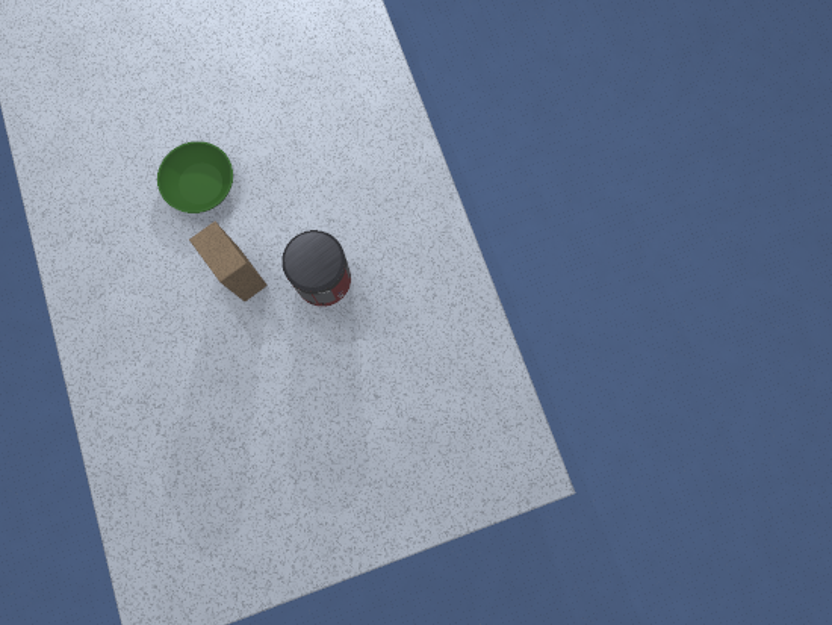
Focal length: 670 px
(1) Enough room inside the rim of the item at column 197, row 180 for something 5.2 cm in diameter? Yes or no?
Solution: yes
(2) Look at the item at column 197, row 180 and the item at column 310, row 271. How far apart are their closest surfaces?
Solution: 12.8 cm
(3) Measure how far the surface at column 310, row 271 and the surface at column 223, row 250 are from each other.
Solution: 10.2 cm
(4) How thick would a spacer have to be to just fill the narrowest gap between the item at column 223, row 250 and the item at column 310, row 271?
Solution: 3.7 cm
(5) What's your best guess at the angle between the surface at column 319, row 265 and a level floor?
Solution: 0°
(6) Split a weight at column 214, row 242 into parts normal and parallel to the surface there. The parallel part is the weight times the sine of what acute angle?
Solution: 0°
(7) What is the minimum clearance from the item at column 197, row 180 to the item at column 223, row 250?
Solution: 5.7 cm
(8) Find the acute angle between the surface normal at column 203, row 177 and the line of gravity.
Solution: 0°
